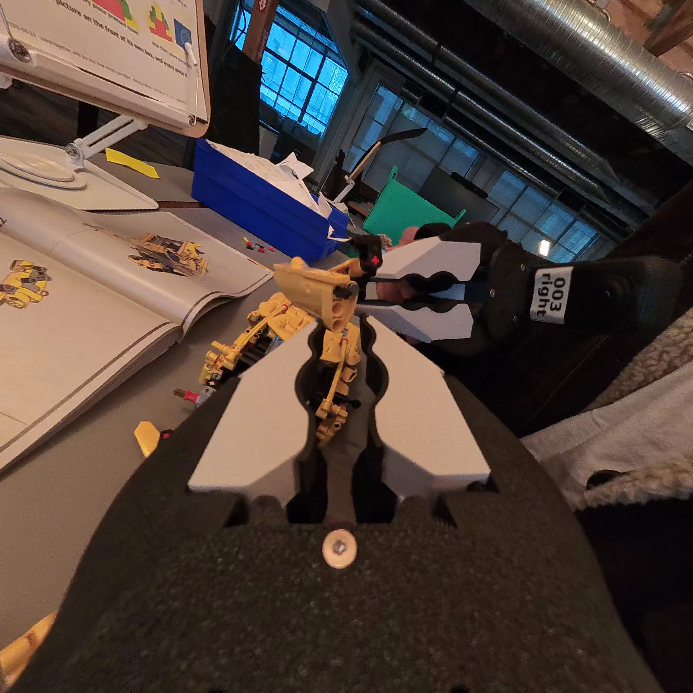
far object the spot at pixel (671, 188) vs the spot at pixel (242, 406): the spot at pixel (671, 188)
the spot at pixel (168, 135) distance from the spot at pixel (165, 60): 418.9 cm
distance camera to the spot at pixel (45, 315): 18.9 cm
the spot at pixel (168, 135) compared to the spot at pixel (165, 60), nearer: the spot at pixel (165, 60)
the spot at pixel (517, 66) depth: 396.5 cm
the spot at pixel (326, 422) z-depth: 24.3 cm
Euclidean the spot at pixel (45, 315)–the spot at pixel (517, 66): 592.7 cm
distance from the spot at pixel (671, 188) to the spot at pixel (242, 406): 683.4 cm
